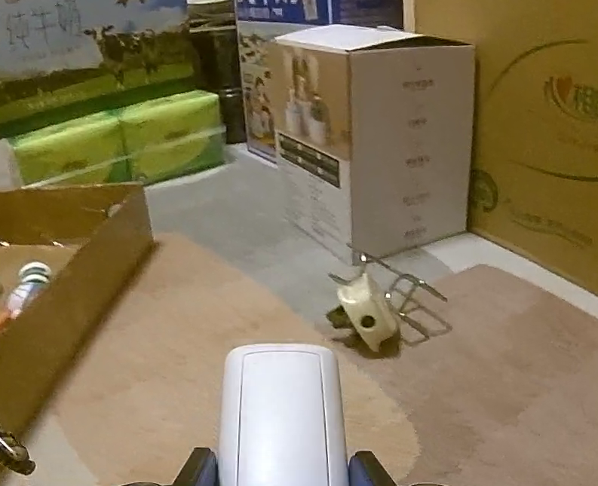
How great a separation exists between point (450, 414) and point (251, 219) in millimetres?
316

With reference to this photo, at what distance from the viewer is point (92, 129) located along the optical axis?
0.620 m

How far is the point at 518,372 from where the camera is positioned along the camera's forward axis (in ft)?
1.122

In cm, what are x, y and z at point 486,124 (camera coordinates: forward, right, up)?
(47.4, 16.4, 10.8)

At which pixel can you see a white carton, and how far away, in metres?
(379, 139), 0.440 metres

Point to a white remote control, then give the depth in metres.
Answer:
(283, 448), 0.134 metres

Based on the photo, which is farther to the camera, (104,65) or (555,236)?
(104,65)

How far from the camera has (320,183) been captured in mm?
484

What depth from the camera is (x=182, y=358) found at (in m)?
0.374

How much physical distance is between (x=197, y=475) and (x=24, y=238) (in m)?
0.513

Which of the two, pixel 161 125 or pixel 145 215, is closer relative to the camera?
pixel 145 215

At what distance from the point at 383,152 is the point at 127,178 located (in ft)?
1.147

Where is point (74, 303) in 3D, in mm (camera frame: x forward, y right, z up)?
(384, -162, -40)

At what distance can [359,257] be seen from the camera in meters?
0.477

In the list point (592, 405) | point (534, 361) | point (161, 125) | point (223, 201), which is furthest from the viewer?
point (161, 125)

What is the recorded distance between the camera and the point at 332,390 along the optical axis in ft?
0.499

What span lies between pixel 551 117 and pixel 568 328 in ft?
0.544

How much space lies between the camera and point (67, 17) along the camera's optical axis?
608mm

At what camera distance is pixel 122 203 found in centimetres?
46.8
